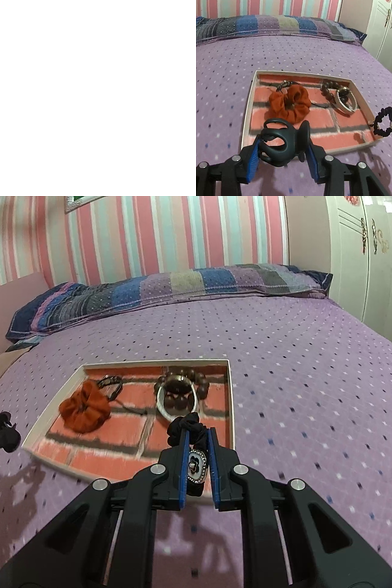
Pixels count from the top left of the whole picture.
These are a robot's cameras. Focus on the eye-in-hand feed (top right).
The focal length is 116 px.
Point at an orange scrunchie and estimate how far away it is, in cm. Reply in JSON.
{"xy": [290, 103], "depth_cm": 25.7}
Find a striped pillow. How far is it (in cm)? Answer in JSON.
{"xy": [253, 27], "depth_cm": 70.0}
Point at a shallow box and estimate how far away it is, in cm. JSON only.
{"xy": [248, 103], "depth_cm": 23.9}
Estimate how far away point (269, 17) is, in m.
0.741
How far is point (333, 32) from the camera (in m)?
0.863
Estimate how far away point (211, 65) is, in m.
0.417
